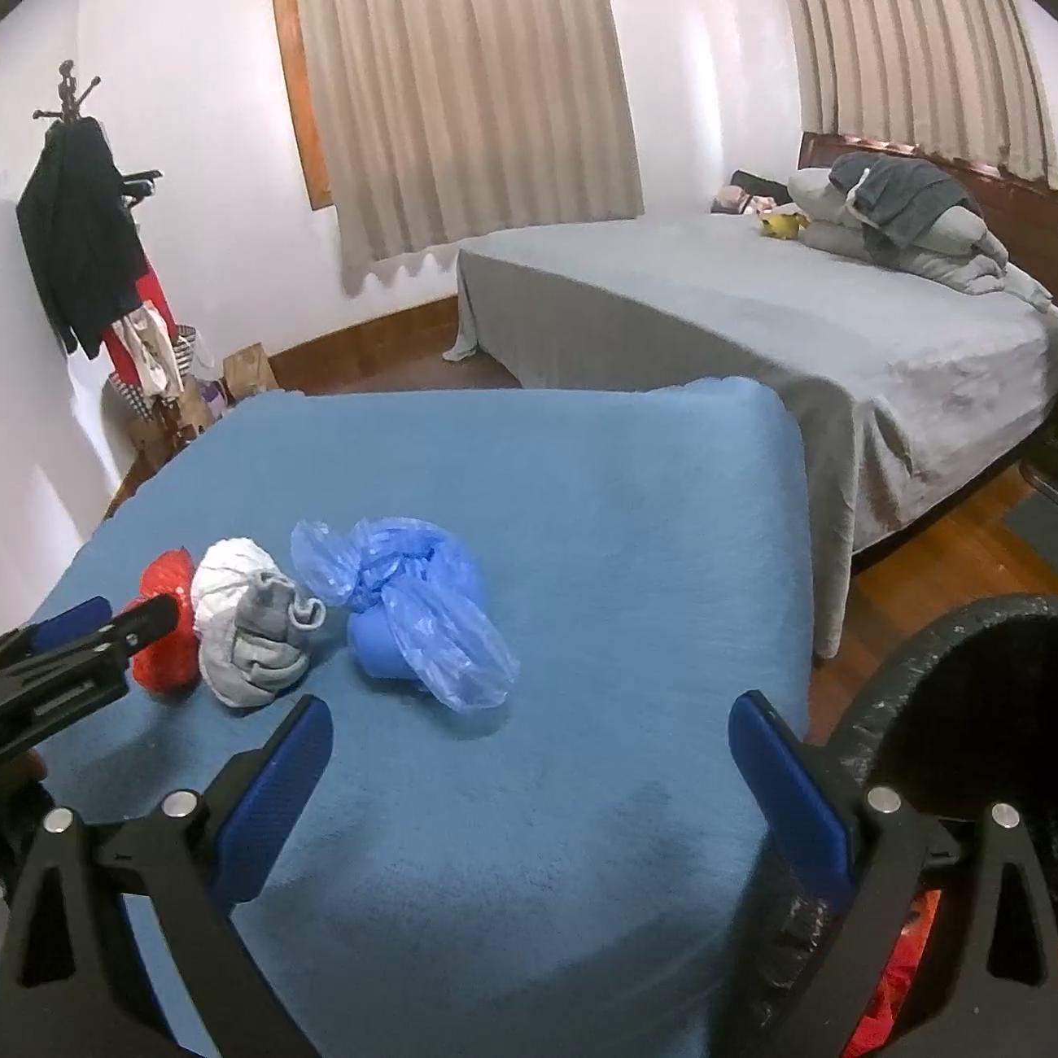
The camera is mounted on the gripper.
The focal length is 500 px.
What does the blue bag at x=405, y=578 measure across (centimetres)? Use a full sentence.
The blue bag at x=405, y=578 is roughly 6.3 cm across.
I'd like the distance from the camera to the blue bag at x=405, y=578. Measure in centimetres. Use a full sentence.
The distance from the camera to the blue bag at x=405, y=578 is 20.0 cm.
